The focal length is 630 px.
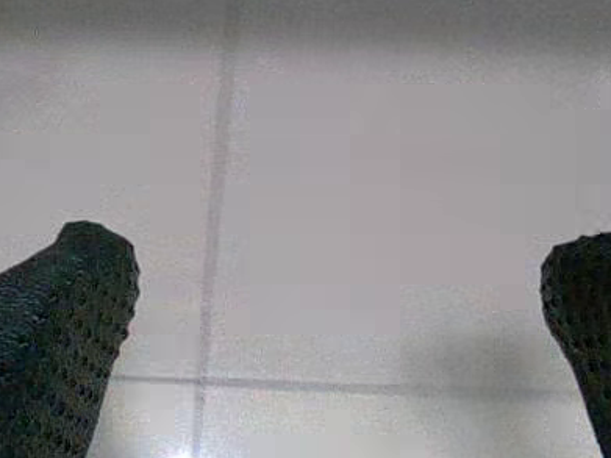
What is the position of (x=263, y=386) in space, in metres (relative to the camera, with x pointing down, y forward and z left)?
(0.145, 0.590, 0.039)

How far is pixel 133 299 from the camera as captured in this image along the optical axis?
0.099 meters

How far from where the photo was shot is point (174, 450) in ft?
1.893

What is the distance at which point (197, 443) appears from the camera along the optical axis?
1.897 ft

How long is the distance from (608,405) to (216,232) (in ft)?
1.874

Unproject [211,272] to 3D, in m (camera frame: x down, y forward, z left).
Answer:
(0.043, 0.627, 0.092)

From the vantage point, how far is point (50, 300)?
0.239ft

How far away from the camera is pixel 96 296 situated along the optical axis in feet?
0.276

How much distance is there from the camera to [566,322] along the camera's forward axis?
9.6 centimetres

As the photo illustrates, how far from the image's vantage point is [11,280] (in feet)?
0.250

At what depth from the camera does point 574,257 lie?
0.304 feet

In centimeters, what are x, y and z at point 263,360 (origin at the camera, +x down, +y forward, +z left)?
(12.2, 59.8, 3.9)

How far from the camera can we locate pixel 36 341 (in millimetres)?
68

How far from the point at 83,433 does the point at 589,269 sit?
71 mm

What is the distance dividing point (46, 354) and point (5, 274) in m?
0.014
